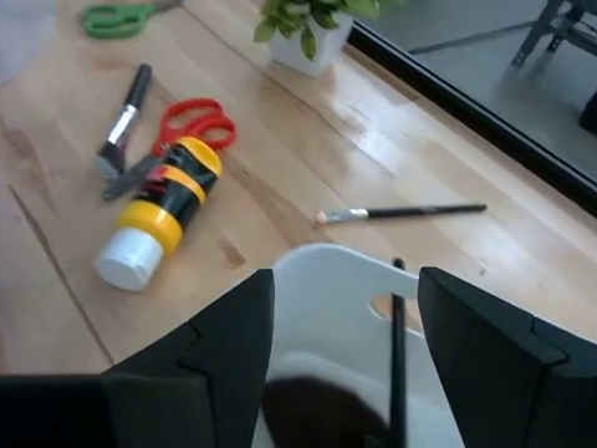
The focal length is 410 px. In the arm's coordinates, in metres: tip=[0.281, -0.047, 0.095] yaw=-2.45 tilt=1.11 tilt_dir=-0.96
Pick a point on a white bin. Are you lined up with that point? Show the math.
White bin: pixel (332, 335)
Spot straight below the gripper: (306, 413)
Error right in the image ≈ 0.009 m
Error up in the image ≈ 0.029 m
Image right, in the arm's axes = (cos(yaw), sin(yaw)) = (cos(-2.45), sin(-2.45)) = (-0.770, -0.638)
Image up, in the arm's axes = (-sin(yaw), cos(yaw)) = (0.638, -0.770)
Move = error right × image right + error up × image up = 0.009 × (-0.770, -0.638) + 0.029 × (0.638, -0.770) = (0.012, -0.028) m
Target = tip + move = (0.281, -0.047) + (0.012, -0.028) = (0.293, -0.075) m
Distance to move = √(0.012² + (-0.028)²) = 0.030 m
Lined up (within 0.02 m)? 0.030 ≥ 0.02, so no
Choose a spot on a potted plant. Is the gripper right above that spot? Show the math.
Potted plant: pixel (304, 26)
Spot straight below the gripper: (306, 413)
Error right in the image ≈ -0.016 m
Error up in the image ≈ 0.283 m
Image right, in the arm's axes = (cos(yaw), sin(yaw)) = (cos(-2.45), sin(-2.45)) = (-0.770, -0.638)
Image up, in the arm's axes = (-sin(yaw), cos(yaw)) = (0.638, -0.770)
Move = error right × image right + error up × image up = -0.016 × (-0.770, -0.638) + 0.283 × (0.638, -0.770) = (0.193, -0.208) m
Target = tip + move = (0.281, -0.047) + (0.193, -0.208) = (0.474, -0.255) m
Distance to move = √(0.193² + (-0.208)²) = 0.284 m
Lined up (within 0.02 m)? 0.284 ≥ 0.02, so no
